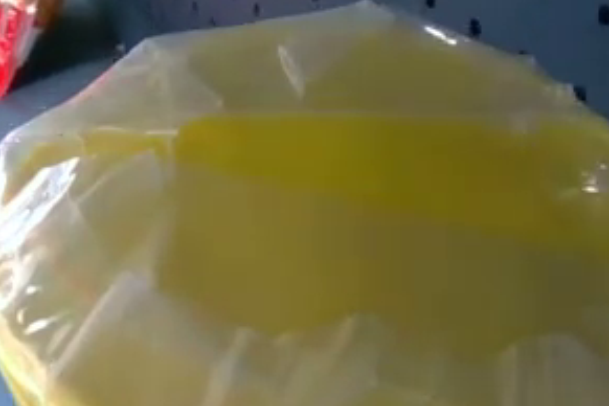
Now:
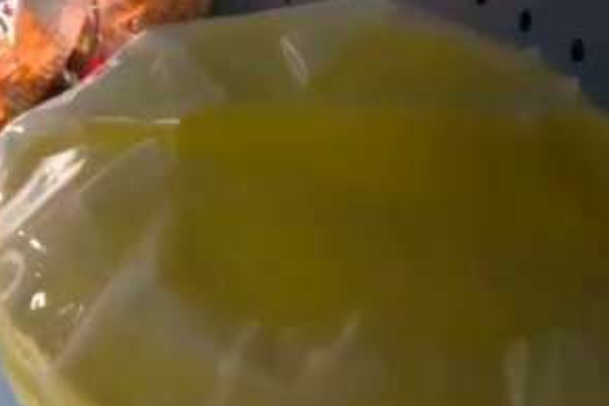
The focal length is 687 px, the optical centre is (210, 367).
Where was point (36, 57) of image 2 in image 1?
out of view
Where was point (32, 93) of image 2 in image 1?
out of view
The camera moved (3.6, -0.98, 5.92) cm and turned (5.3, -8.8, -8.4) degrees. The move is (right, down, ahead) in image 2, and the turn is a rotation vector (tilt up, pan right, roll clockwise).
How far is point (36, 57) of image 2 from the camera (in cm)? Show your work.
Same point in image 1: out of view, so can't triangulate
Depth ≈ 46.0 cm
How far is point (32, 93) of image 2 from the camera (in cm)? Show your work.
Same point in image 1: out of view, so can't triangulate
Depth ≈ 48.0 cm
